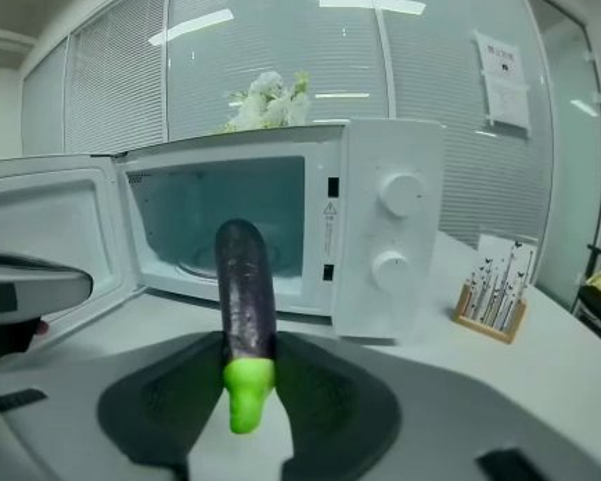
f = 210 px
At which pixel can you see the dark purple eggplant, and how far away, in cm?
<245, 293>, 11.7 cm
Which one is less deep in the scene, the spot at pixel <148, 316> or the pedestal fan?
Can't see any pedestal fan
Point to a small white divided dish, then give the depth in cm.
Small white divided dish not visible
